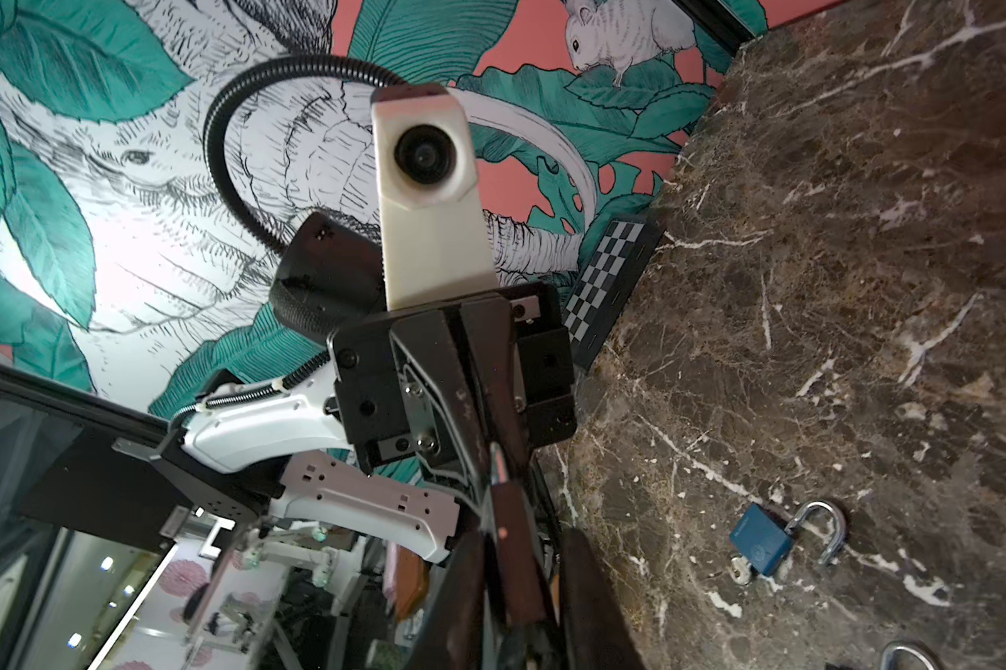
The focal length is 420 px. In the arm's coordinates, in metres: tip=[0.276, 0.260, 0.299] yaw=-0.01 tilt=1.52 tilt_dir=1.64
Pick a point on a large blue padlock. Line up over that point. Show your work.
Large blue padlock: at (759, 538)
Spot straight below the gripper: below the picture
Gap right in the picture ≈ -0.072 m
Gap up in the picture ≈ 0.133 m
Picture right, in the arm's axes = (cos(yaw), sin(yaw)) = (cos(-0.01), sin(-0.01)) = (1.000, -0.010)
Picture up, in the arm's axes = (-sin(yaw), cos(yaw)) = (0.010, 1.000)
Move = gap right × picture right + gap up × picture up = -0.072 × (1.000, -0.010) + 0.133 × (0.010, 1.000) = (-0.071, 0.134) m
Target = tip + move = (0.276, 0.260) + (-0.071, 0.134) = (0.205, 0.394) m
Distance to move = √((-0.071)² + 0.134²) = 0.152 m
Lined up to begin with (within 0.02 m)? 0.152 ≥ 0.02, so no
